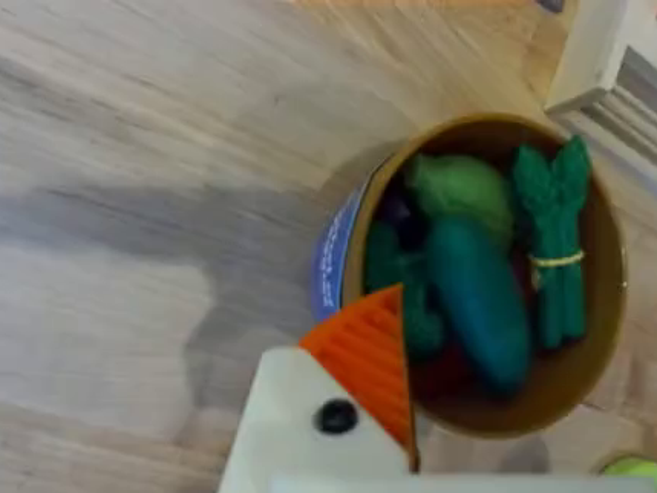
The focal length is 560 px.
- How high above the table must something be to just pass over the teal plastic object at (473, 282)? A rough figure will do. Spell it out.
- Ten centimetres.
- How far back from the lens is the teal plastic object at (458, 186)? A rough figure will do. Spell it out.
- Twenty-four centimetres.
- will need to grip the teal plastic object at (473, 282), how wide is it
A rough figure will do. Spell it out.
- Three centimetres.
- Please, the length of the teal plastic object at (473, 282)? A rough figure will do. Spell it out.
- Eight centimetres.
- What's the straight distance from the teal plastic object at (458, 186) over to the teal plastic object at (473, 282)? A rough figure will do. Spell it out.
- Four centimetres.
